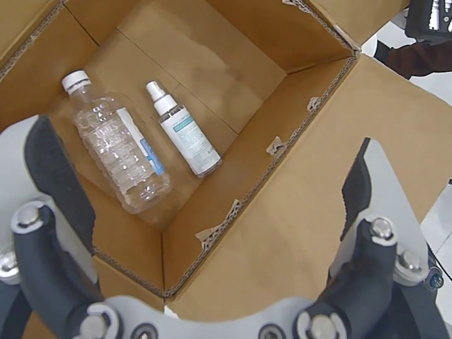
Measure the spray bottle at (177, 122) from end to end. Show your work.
True span ≈ 14.0 cm
Edge pixels: (150, 82), (211, 171)
Span in the image = √((211 - 150)² + (171 - 82)²) = 108 px
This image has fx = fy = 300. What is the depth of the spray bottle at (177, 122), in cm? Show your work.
Distance from the camera = focal length × true span / span in the image = 300 × 14.0 / 108 = 38.9 cm
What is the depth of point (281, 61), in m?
0.424
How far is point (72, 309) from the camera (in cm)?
6.6
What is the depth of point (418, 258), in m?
0.080
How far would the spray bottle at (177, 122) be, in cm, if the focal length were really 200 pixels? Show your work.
Distance from the camera = focal length × true span / span in the image = 200 × 14.0 / 108 = 25.9 cm
